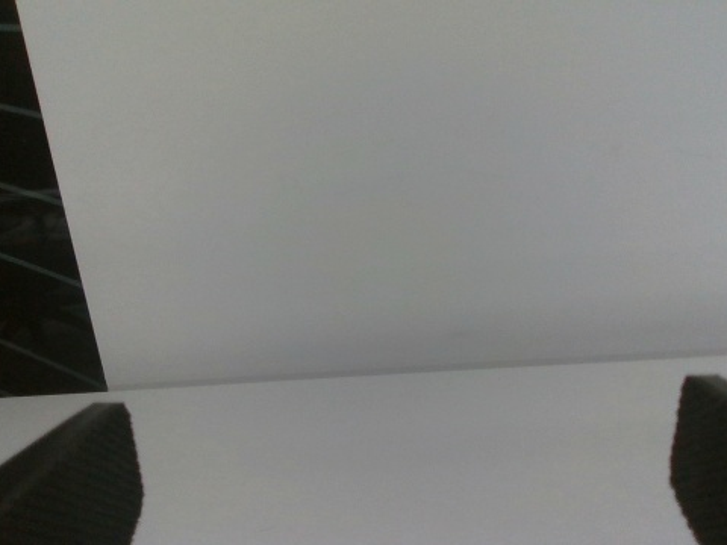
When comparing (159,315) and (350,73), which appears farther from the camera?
(159,315)

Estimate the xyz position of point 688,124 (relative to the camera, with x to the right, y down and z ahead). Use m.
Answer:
(0.273, -0.124, 0.572)

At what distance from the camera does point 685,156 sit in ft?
1.91

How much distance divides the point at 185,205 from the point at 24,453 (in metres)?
0.51

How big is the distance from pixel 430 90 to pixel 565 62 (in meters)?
0.11

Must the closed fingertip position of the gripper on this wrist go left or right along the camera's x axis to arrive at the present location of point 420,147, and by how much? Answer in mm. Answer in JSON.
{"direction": "right", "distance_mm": 40}

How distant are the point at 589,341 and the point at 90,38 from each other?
0.50 m

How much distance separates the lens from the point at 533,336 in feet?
2.10

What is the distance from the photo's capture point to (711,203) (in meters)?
0.60

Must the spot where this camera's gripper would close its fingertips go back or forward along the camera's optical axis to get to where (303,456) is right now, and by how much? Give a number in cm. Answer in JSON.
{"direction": "forward", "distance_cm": 37.8}

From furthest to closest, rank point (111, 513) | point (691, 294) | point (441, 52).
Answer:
point (691, 294)
point (441, 52)
point (111, 513)

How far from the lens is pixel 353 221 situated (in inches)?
23.56

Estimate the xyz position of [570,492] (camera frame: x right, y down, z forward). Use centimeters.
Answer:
(13.2, 14.1, 43.5)

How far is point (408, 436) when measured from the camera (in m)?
0.51

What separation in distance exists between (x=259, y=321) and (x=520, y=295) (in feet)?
0.79

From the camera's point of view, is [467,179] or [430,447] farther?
[467,179]

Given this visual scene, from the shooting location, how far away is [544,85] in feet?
1.84

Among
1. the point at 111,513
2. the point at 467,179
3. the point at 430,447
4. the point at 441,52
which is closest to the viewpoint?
the point at 111,513

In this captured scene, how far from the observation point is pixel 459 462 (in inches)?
18.70

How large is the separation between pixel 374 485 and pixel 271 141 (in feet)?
0.95

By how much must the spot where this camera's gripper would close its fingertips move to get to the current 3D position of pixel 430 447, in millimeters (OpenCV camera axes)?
(42, 98, 377)

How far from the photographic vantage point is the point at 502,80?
0.56 m

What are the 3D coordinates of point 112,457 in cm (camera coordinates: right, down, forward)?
(-3.4, 2.5, 9.5)

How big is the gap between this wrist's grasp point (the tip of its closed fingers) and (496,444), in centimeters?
39.4

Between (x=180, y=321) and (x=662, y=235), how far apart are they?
0.44 metres

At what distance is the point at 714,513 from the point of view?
3.39 inches

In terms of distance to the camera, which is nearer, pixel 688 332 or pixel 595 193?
pixel 595 193
